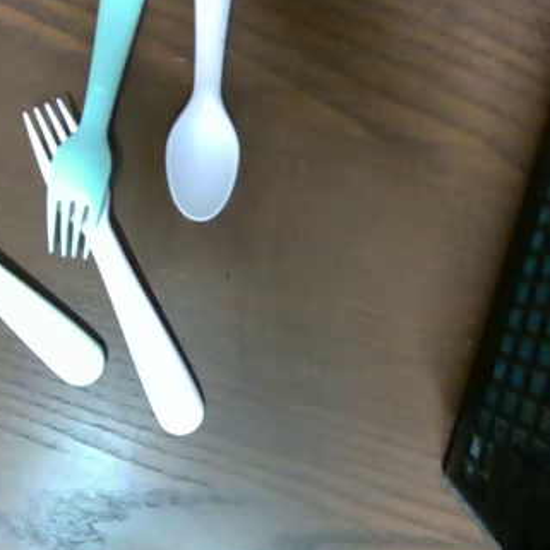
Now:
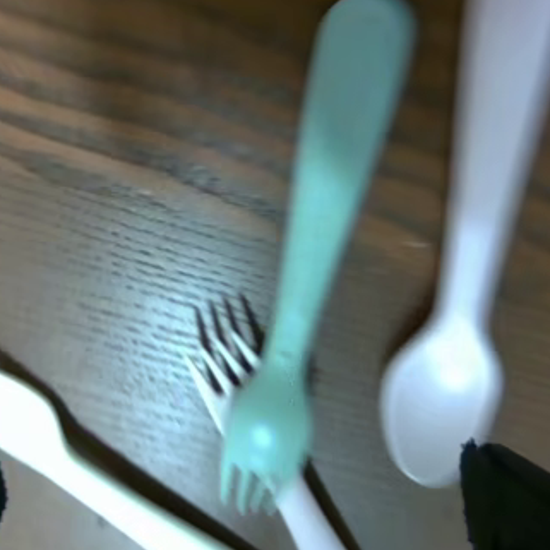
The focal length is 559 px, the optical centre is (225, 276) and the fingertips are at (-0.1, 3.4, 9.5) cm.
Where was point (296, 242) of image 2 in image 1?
[99, 33]
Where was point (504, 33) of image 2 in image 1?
out of view
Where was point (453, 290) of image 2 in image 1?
[200, 73]
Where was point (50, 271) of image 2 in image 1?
out of view
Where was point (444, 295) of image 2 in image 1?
[197, 82]
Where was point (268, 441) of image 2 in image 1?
[80, 175]
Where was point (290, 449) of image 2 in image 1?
[97, 181]
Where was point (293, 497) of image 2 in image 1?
[101, 235]
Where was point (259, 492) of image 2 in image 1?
[77, 233]
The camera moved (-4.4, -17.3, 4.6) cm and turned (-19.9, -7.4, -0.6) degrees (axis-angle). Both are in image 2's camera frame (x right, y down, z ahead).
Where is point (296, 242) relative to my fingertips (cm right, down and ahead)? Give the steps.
In image 1: (99, 33)
Lens distortion: small
With the camera's turn undone = (99, 33) rotated by (19.9, 7.4, 0.6) degrees = (156, -243)
Disparity in y = -243 − 242 = -485 px
Pixels from centre = -243 − 276 = -519 px
Depth = (focal length × move down − pixels from centre × move ahead) ÷ disparity = (559 × (-17.3) − (-519) × 4.6) ÷ (-485) = (-9670.7 − (-2387.4)) ÷ (-485) = -7283.3 ÷ (-485) = 15.0 cm
Right of the camera = (x − centre x) × depth ÷ focal length = (296 − 225) × 15.0 ÷ 559 = 1.9 cm
Down from the camera = (y − centre y) × depth ÷ focal length = (242 − 276) × 15.0 ÷ 559 = -0.9 cm
Offset = (right, down, depth) − fingertips = (1.9, -0.9, 15.0) − (-0.1, 3.4, 9.5) = (2.0, -4.3, 5.5) cm
Between the fingers? no
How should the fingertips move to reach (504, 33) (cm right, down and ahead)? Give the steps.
In image 1: out of view, so can't triangulate
Depth by eye ≈ 13.9 cm
Right of the camera = (x − centre x) × depth ÷ focal length = (504 − 225) × 13.9 ÷ 559 = 6.9 cm
Down from the camera = (y − centre y) × depth ÷ focal length = (33 − 276) × 13.9 ÷ 559 = -6.0 cm
Offset = (right, down, depth) − fingertips = (6.9, -6.0, 13.9) − (-0.1, 3.4, 9.5) = (7.0, -9.4, 4.4) cm
Between the fingers? no
